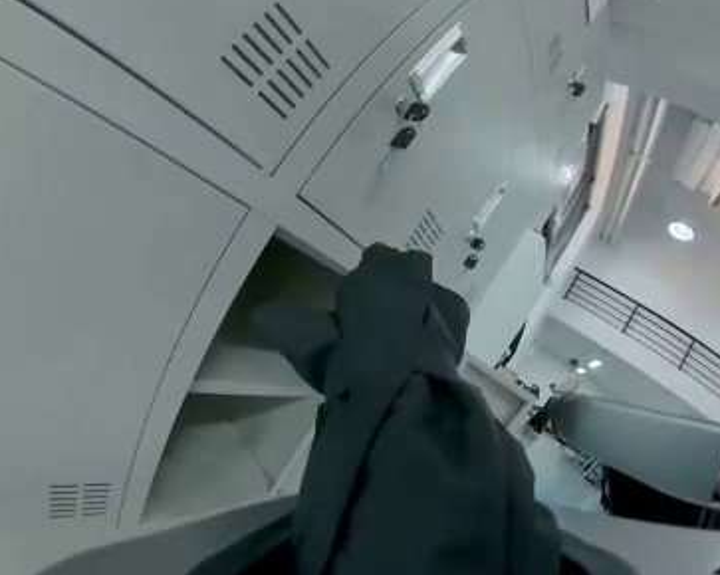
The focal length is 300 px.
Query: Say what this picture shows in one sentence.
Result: It shows a dark, cloth-like shape in front of an open compartment in a row of light grey lockers, with a bright indoor space beyond.
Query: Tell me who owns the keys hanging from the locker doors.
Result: The photo can't tell me who owns those keys.
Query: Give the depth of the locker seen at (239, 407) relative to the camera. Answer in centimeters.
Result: approx. 60.2 centimeters
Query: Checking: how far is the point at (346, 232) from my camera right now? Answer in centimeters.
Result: approx. 32.1 centimeters
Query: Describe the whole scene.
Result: A tilted, wide-angle view shows a bank of pale grey metal lockers with vent slots, recessed handles and keys in their locks. Something dark and fabric-like fills the lower middle, in front of an open compartment with a shelf. On the right, the room opens up to a balcony with a black railing and a lit ceiling lamp.
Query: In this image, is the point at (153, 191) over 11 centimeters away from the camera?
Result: yes
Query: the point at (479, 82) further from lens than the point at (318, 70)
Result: yes
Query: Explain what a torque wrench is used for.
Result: A torque wrench is used to tighten bolts or nuts to a specific torque.
